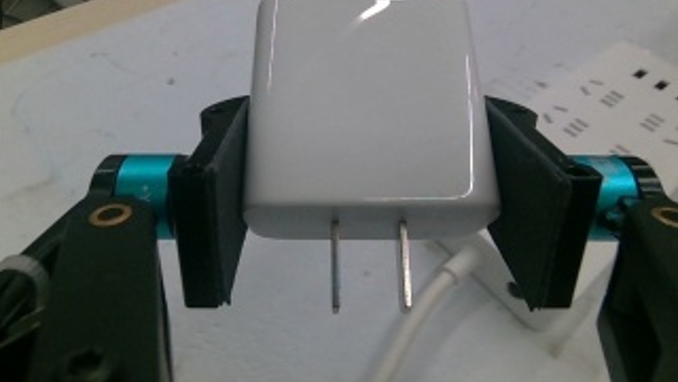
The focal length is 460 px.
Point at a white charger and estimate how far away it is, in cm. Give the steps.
Pixel: (369, 160)
Endpoints: (248, 150), (490, 150)
Span in pixels = 490 − 248 = 242 px
True span ≈ 4.9 cm
Distance from the camera = focal length × true span ÷ span in pixels = 460 × 4.9 ÷ 242 = 9.3 cm
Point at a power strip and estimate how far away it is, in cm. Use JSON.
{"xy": [630, 107], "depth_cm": 28.0}
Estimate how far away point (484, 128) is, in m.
0.095
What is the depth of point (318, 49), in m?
0.102
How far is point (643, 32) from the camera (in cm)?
40.1
